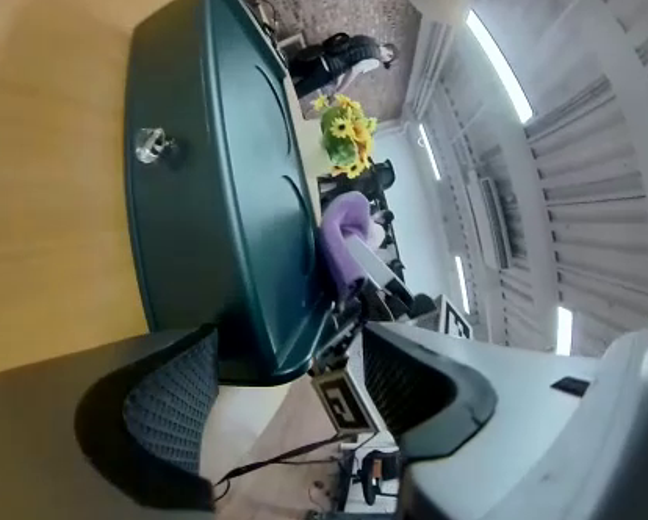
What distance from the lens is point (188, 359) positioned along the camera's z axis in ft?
0.24

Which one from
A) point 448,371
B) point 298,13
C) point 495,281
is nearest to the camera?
point 448,371

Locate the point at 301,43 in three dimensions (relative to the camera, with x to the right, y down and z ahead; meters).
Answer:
(-0.217, -2.556, 2.071)

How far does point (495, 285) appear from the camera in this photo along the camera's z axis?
402.9cm

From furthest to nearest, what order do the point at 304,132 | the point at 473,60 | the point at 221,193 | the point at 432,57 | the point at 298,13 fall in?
the point at 432,57 > the point at 473,60 > the point at 298,13 > the point at 304,132 > the point at 221,193

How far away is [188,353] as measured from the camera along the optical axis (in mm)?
72

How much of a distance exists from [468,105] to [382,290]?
164.14 inches

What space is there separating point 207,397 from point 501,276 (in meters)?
4.90

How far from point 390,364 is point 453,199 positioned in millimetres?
5423

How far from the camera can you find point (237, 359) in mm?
121

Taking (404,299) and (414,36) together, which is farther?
(414,36)

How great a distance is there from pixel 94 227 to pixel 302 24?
324.1 centimetres

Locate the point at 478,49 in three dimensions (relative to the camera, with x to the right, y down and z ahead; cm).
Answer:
(202.6, -243.6, 194.8)

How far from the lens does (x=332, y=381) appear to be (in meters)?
0.19

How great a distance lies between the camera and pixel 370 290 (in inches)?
9.08

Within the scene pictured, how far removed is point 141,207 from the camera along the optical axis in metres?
0.11

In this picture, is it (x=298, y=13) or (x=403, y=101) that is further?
(x=403, y=101)

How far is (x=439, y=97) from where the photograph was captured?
346.7cm

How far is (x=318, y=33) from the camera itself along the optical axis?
210.3 centimetres

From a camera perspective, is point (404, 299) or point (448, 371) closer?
point (448, 371)

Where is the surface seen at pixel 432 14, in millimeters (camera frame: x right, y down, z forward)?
(237, -464, 295)

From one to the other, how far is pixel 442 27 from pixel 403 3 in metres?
0.62

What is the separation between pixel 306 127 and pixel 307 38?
9.842 feet
